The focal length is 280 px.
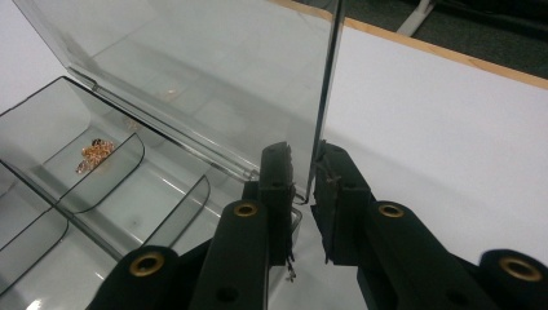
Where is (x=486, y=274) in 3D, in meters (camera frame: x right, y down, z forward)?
(0.043, 0.024, 0.056)

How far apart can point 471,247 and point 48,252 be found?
245mm

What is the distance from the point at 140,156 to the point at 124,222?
0.148 ft

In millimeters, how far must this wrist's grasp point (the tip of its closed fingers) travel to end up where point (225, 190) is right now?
63

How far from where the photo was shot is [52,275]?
0.15 m

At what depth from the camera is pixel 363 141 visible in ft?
0.67

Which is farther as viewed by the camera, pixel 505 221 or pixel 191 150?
pixel 505 221

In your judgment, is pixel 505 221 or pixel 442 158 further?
pixel 442 158

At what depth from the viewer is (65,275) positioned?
0.506 ft

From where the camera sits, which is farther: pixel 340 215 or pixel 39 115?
pixel 39 115

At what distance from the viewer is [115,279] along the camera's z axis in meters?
0.05

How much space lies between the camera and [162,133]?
0.16 m

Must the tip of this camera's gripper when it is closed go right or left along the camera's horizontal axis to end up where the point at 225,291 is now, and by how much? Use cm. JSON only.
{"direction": "left", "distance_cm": 1.7}

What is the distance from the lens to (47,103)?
0.594 ft

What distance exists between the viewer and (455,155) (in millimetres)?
197

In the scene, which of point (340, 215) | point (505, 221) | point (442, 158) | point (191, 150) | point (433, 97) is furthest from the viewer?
point (433, 97)

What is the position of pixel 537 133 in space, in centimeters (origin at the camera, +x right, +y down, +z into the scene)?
(19.5, -1.6, 20.7)

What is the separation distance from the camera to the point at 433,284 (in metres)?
0.05

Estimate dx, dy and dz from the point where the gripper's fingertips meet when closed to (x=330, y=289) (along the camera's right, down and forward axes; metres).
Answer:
(0.022, 0.066, 0.037)

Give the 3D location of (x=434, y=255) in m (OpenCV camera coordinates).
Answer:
(0.032, 0.020, 0.056)

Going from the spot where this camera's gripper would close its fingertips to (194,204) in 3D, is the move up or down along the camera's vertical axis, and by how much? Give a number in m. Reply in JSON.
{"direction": "down", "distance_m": 0.023}

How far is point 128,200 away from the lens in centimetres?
17.9

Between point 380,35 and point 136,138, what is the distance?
0.827 feet

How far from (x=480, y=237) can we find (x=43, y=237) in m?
0.25

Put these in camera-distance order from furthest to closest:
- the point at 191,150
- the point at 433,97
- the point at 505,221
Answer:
1. the point at 433,97
2. the point at 505,221
3. the point at 191,150

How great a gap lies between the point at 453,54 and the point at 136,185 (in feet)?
1.01

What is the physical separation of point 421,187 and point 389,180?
0.068ft
